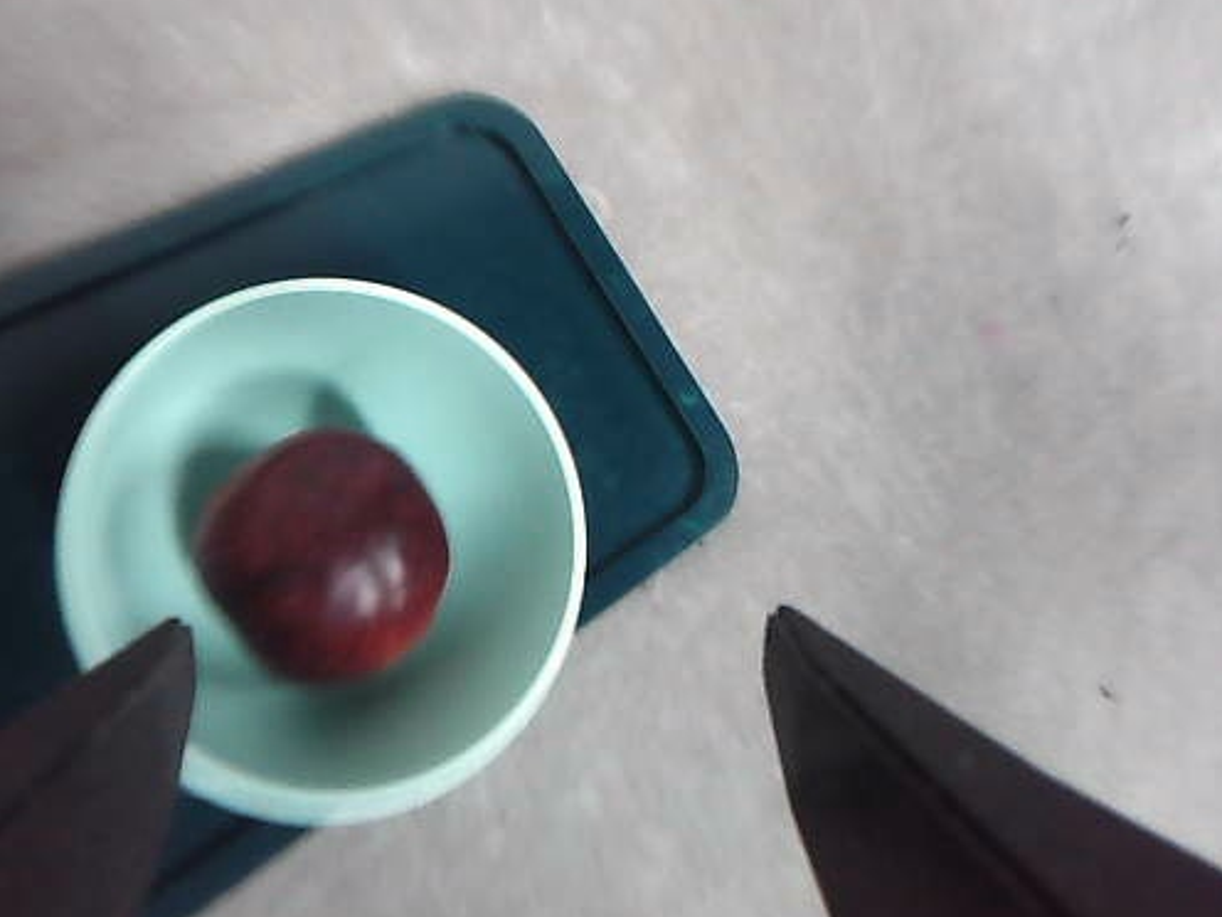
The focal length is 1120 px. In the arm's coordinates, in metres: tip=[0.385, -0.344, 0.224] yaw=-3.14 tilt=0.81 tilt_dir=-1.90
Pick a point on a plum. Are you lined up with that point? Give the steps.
Plum: pixel (323, 555)
Where the gripper would land if lowered straight down: (253, 767)
Offset right in the picture ≈ 0.005 m
Offset up in the picture ≈ 0.042 m
Picture right, in the arm's axes = (cos(yaw), sin(yaw)) = (cos(-3.14), sin(-3.14)) = (-1.000, -0.002)
Picture up, in the arm's axes = (-sin(yaw), cos(yaw)) = (0.002, -1.000)
Move = offset right × picture right + offset up × picture up = 0.005 × (-1.000, -0.002) + 0.042 × (0.002, -1.000) = (-0.005, -0.042) m
Target = tip + move = (0.385, -0.344) + (-0.005, -0.042) = (0.380, -0.386) m
Distance to move = √((-0.005)² + (-0.042)²) = 0.042 m
Lined up (within 0.02 m)? 0.042 ≥ 0.02, so no
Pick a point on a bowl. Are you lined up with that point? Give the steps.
Bowl: pixel (516, 425)
Where the gripper would land if lowered straight down: (253, 767)
Offset right in the picture ≈ 0.054 m
Offset up in the picture ≈ 0.082 m
Picture right, in the arm's axes = (cos(yaw), sin(yaw)) = (cos(-3.14), sin(-3.14)) = (-1.000, -0.002)
Picture up, in the arm's axes = (-sin(yaw), cos(yaw)) = (0.002, -1.000)
Move = offset right × picture right + offset up × picture up = 0.054 × (-1.000, -0.002) + 0.082 × (0.002, -1.000) = (-0.054, -0.082) m
Target = tip + move = (0.385, -0.344) + (-0.054, -0.082) = (0.331, -0.426) m
Distance to move = √((-0.054)² + (-0.082)²) = 0.098 m
Lined up (within 0.02 m)? 0.098 ≥ 0.02, so no
